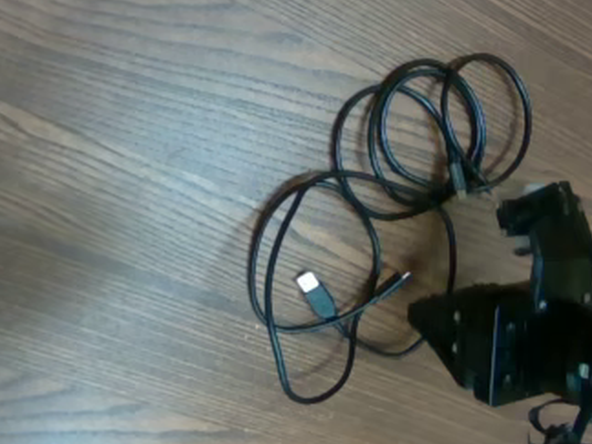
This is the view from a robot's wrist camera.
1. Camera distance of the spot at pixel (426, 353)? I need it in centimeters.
Depth: 48.9 centimeters.
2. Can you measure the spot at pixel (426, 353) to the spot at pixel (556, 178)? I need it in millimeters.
It comes to 186 millimeters.
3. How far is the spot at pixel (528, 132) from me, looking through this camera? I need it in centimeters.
49.3 centimeters, roughly.
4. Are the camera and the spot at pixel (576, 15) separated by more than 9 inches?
yep
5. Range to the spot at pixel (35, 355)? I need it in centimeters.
Around 38.1 centimeters.
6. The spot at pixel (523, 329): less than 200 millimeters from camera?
nope
